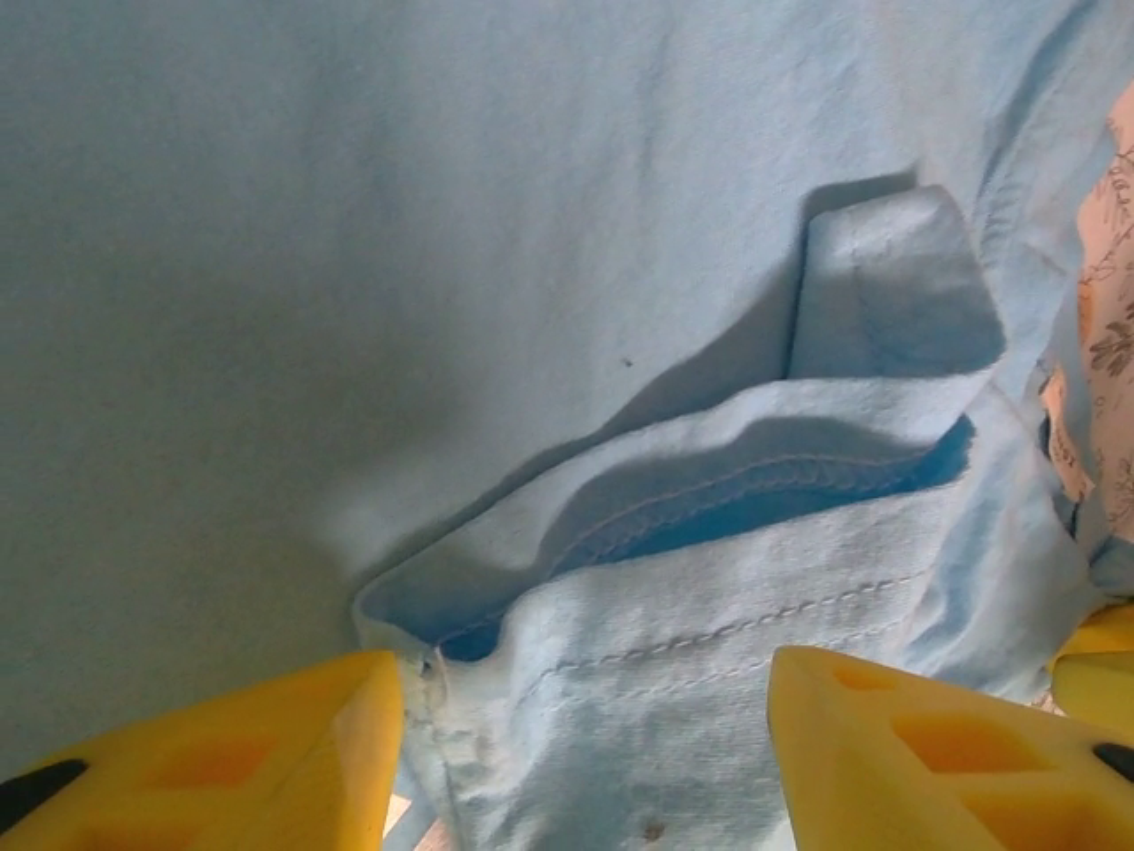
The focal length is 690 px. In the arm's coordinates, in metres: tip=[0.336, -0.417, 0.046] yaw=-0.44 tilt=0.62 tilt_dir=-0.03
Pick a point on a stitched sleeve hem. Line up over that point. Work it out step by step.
Stitched sleeve hem: pixel (709, 585)
Spot straight below the gripper: (546, 645)
Error right in the picture ≈ 0.027 m
Error up in the picture ≈ 0.005 m
Picture right, in the arm's axes = (cos(yaw), sin(yaw)) = (cos(-0.44), sin(-0.44)) = (0.905, -0.426)
Picture up, in the arm's axes = (-sin(yaw), cos(yaw)) = (0.426, 0.905)
Move = error right × picture right + error up × picture up = 0.027 × (0.905, -0.426) + 0.005 × (0.426, 0.905) = (0.027, -0.007) m
Target = tip + move = (0.336, -0.417) + (0.027, -0.007) = (0.363, -0.424) m
Distance to move = √(0.027² + (-0.007)²) = 0.028 m
Already lined up (within 0.02 m)? 0.028 ≥ 0.02, so no
